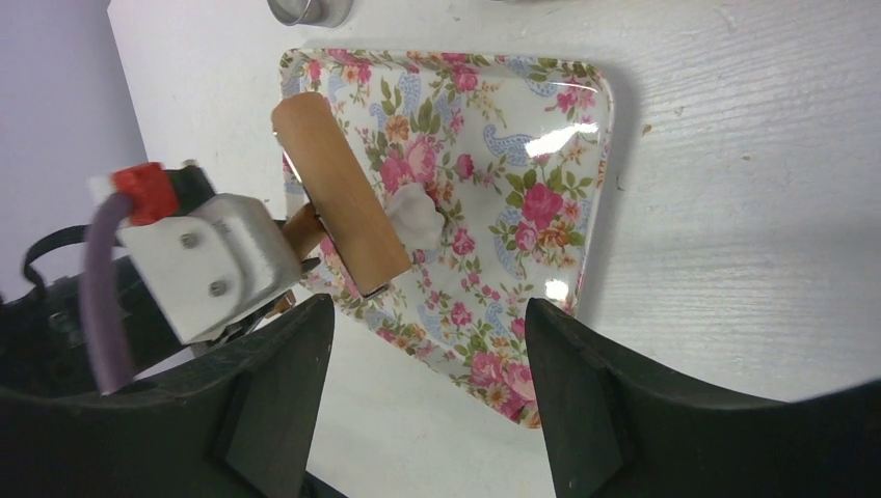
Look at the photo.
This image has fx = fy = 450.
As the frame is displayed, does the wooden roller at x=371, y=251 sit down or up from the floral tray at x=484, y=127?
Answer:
down
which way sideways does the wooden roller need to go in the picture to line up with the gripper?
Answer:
right
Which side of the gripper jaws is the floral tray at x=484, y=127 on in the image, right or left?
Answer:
right
